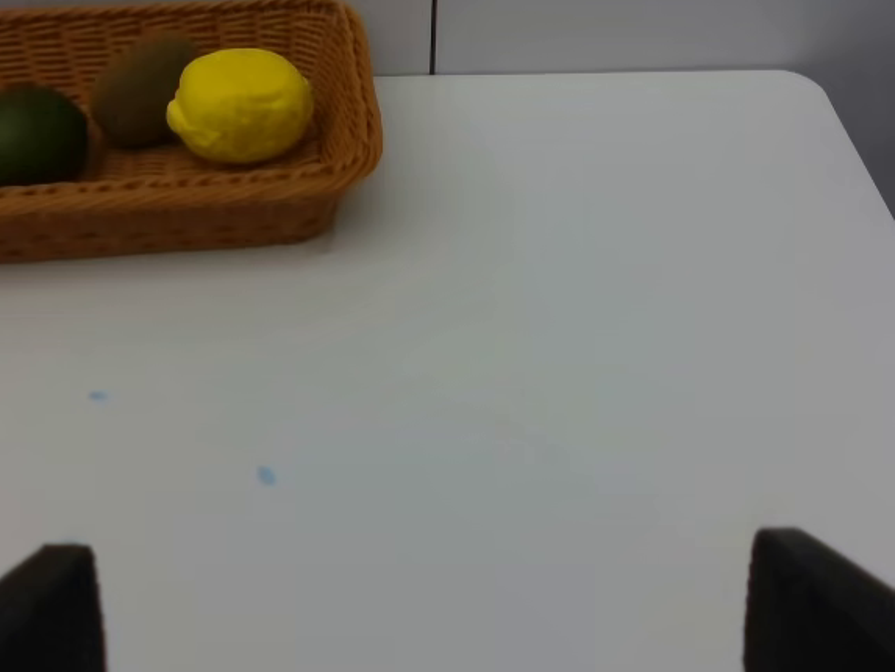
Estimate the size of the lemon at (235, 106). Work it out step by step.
Physical span ≈ 8.3 cm
Endpoints: (169, 106), (311, 106)
Apparent span = 311 - 169 = 142 px
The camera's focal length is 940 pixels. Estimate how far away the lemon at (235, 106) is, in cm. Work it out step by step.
Depth = focal length · physical span / apparent span = 940 · 8.3 / 142 = 54.9 cm
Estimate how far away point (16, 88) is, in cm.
53.0
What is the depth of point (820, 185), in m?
0.59
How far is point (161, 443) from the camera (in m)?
0.46
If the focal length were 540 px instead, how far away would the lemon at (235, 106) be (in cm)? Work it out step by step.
Depth = focal length · physical span / apparent span = 540 · 8.3 / 142 = 31.6 cm
